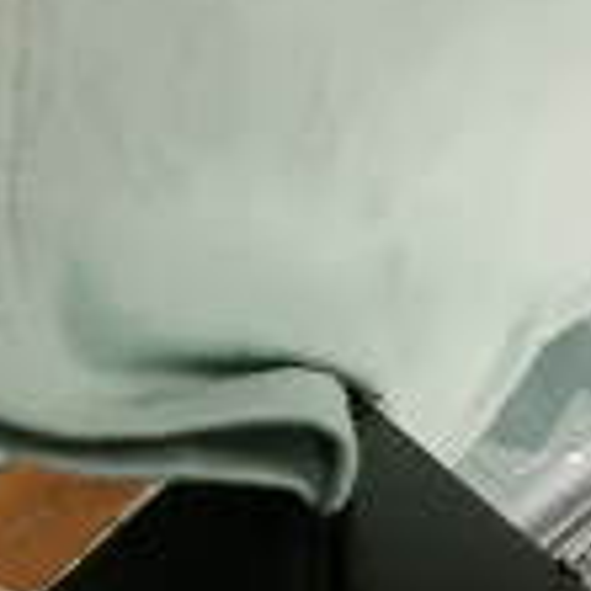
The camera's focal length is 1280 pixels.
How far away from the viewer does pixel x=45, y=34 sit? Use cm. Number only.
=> 12.5
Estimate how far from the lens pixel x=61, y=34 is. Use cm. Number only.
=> 12.7
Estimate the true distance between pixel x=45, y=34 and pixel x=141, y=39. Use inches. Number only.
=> 0.5
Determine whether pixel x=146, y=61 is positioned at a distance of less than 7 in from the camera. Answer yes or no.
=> yes
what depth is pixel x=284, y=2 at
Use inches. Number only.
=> 5.9
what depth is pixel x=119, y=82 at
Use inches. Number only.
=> 5.4
